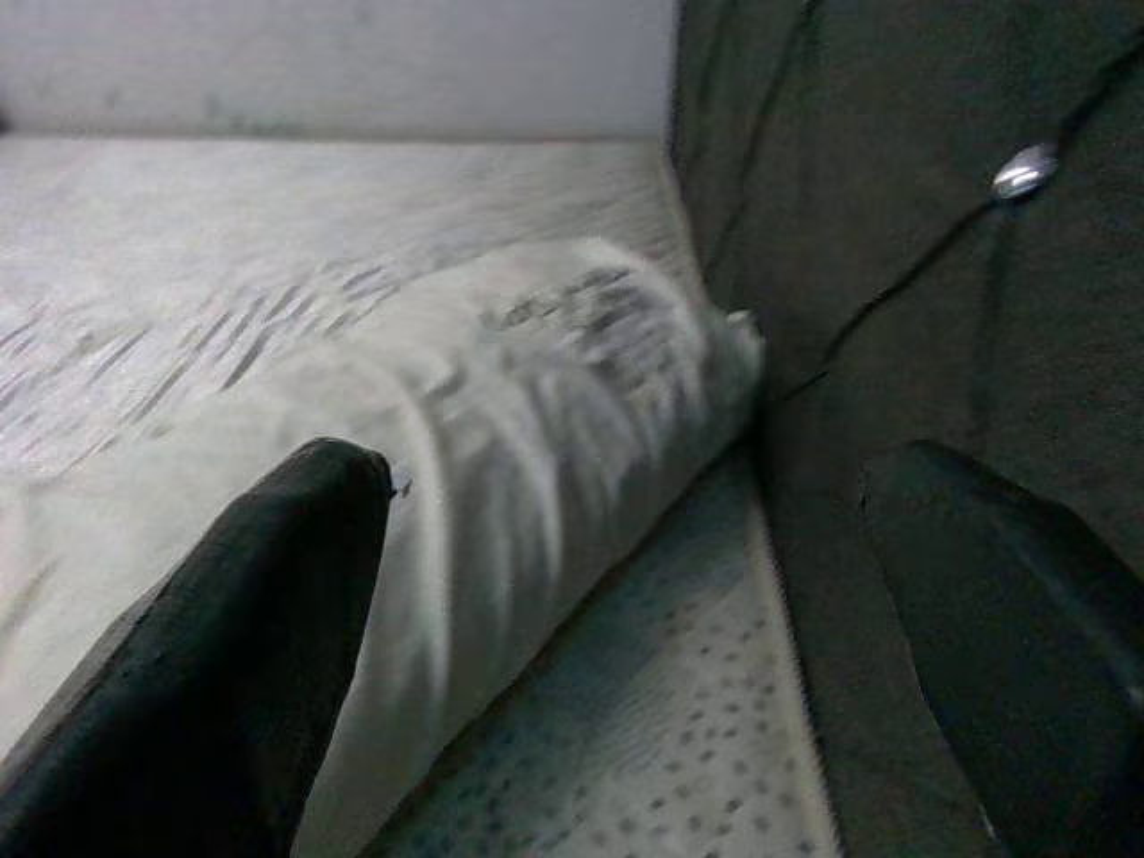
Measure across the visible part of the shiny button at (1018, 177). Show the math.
Physical size: about 2.6 cm
Endpoints: (994, 196), (1055, 150)
Size in the image = sqrt((1055 - 994)^2 + (196 - 150)^2) = 76 px
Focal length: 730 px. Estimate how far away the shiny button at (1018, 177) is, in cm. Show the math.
Distance = focal length * physical size / size in the image = 730 * 2.6 / 76 = 25.0 cm
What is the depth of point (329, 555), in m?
0.081
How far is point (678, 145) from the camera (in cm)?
107.1
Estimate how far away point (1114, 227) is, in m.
0.204
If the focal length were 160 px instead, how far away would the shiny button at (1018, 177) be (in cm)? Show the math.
Distance = focal length * physical size / size in the image = 160 * 2.6 / 76 = 5.5 cm
